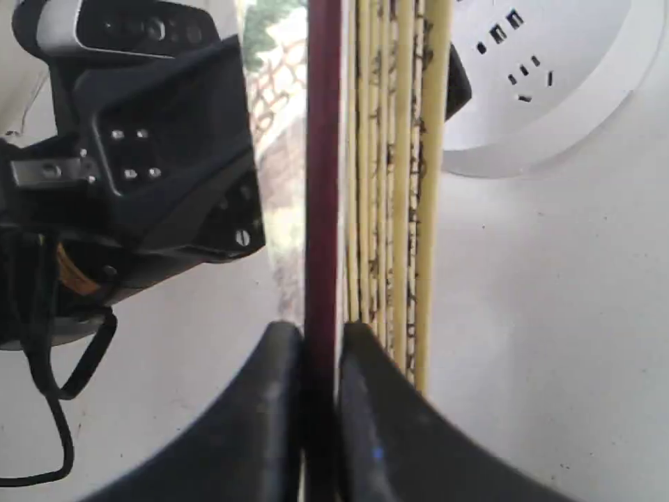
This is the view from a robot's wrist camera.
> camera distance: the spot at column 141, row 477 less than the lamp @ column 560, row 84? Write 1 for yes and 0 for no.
1
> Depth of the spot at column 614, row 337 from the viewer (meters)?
~0.265 m
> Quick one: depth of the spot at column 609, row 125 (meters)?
~0.296 m
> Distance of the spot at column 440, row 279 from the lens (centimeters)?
~33.1 cm
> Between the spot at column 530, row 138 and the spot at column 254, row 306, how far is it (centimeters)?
~21.2 cm
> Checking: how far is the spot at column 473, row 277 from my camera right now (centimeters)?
~31.8 cm
